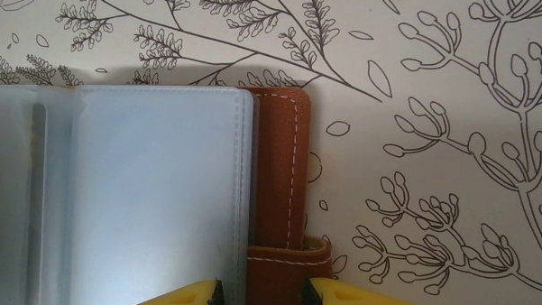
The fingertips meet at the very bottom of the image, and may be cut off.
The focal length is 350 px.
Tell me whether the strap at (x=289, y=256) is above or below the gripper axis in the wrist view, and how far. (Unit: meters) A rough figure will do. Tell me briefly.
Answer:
The strap at (x=289, y=256) is 0.01 metres up.
